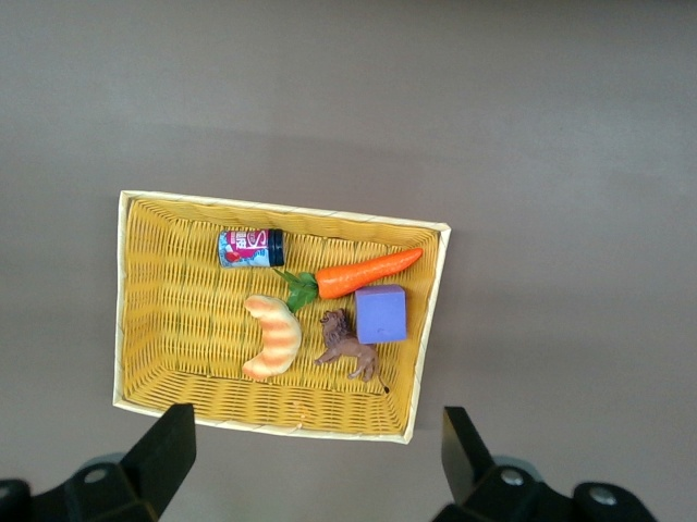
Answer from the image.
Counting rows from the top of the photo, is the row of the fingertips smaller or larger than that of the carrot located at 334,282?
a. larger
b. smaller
a.
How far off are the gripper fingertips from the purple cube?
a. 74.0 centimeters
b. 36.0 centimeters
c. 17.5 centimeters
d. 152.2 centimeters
b.
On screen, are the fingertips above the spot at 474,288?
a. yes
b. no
b.
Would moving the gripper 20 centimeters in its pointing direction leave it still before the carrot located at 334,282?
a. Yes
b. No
a.
